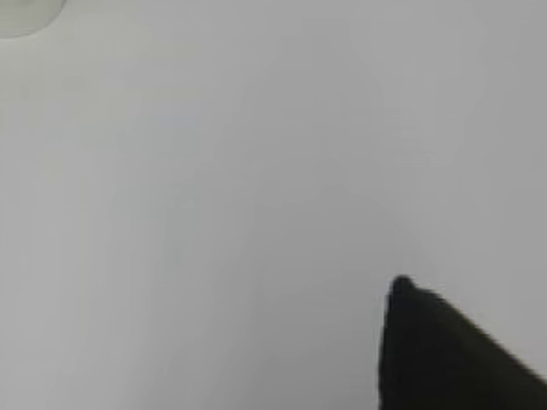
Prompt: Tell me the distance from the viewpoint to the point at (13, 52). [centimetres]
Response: It's 41.2 centimetres away.

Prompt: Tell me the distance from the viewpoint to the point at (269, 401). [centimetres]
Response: It's 34.0 centimetres away.

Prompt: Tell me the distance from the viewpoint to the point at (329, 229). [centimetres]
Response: It's 37.9 centimetres away.

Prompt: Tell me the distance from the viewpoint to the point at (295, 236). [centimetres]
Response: It's 37.6 centimetres away.

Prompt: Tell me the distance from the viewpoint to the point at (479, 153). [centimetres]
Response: It's 40.5 centimetres away.

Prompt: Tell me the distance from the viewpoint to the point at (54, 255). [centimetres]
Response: It's 36.2 centimetres away.

